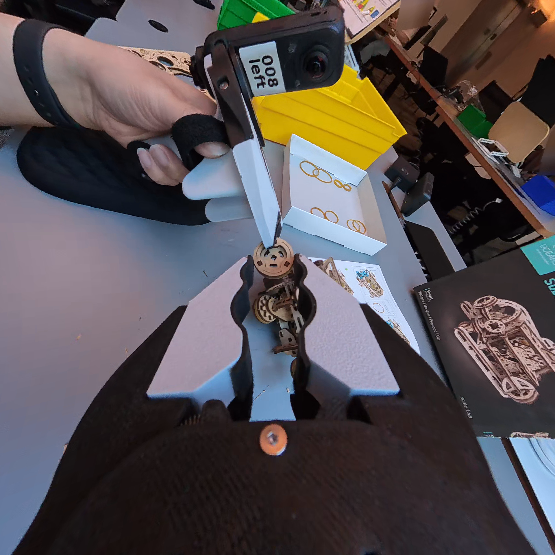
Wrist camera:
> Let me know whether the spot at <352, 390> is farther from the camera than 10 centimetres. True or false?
false
